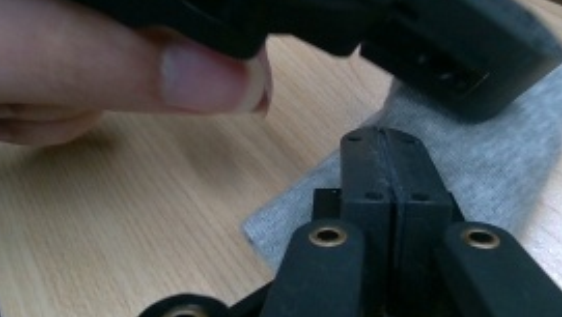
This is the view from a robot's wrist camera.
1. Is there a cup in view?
No, there is no cup in view.
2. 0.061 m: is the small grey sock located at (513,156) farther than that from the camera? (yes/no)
Yes
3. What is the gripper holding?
Nothing can be seen held between the closed black jaws.
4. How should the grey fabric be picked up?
Pinch a fold or edge of the soft fabric and lift it gently so it doesn't slip.
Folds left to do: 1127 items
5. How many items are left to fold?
1127 items
